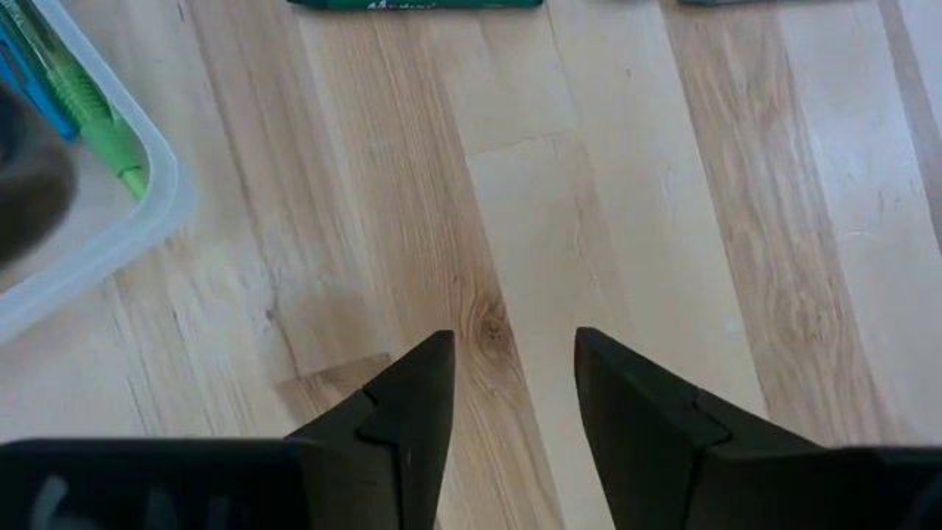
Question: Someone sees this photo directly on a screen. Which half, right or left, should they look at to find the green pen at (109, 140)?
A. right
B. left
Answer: B

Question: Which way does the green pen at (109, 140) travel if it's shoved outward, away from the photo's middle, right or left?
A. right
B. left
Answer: B

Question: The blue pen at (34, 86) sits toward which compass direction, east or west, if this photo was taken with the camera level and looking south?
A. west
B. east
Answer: B

